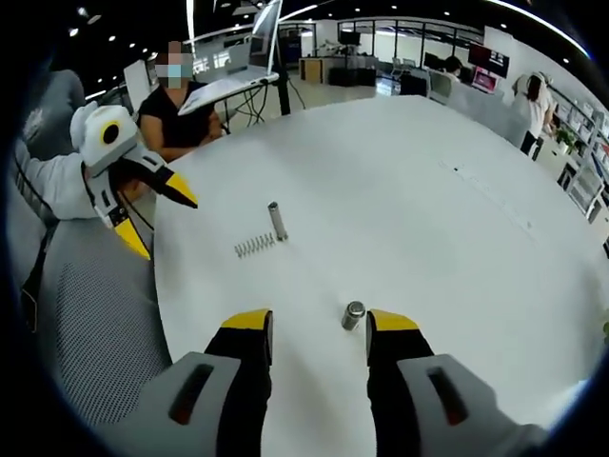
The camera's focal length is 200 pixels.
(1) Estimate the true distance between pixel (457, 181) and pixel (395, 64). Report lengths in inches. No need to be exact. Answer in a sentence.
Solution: As the crow flies, pixel (457, 181) to pixel (395, 64) is 221 in.
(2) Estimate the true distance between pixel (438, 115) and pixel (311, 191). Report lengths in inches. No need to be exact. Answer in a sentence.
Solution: As the crow flies, pixel (438, 115) to pixel (311, 191) is 27 in.
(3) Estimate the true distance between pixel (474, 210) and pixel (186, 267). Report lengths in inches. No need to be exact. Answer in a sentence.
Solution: As the crow flies, pixel (474, 210) to pixel (186, 267) is 18 in.
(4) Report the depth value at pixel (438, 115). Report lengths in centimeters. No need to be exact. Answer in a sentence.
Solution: Pixel (438, 115) has a depth from the camera of 60 cm.
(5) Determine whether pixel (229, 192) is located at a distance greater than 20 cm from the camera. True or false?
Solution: true
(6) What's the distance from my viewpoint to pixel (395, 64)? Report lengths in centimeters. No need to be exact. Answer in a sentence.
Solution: The range from the camera to pixel (395, 64) is 365 cm.
